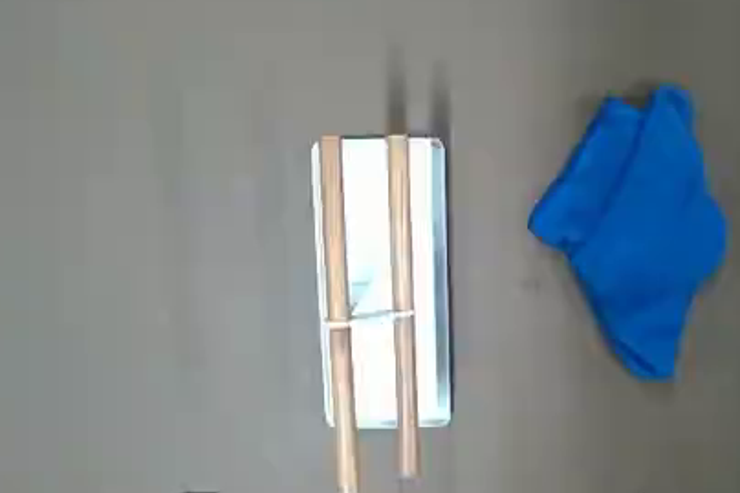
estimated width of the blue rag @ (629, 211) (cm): 15.2
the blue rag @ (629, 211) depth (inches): 22.4
